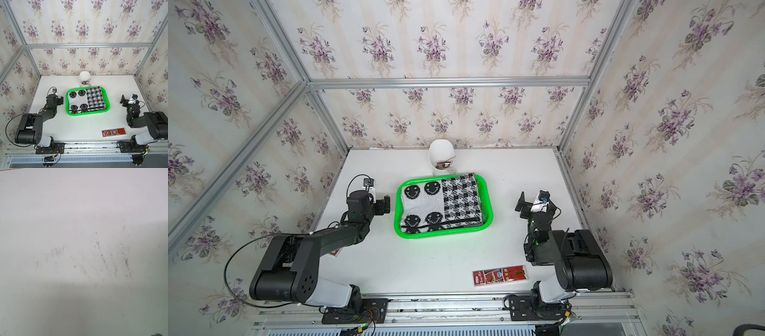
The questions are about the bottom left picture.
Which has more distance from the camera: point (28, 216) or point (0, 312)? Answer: point (28, 216)
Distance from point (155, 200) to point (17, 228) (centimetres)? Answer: 24
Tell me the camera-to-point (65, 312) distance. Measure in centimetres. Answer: 18
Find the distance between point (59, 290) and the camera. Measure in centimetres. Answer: 20
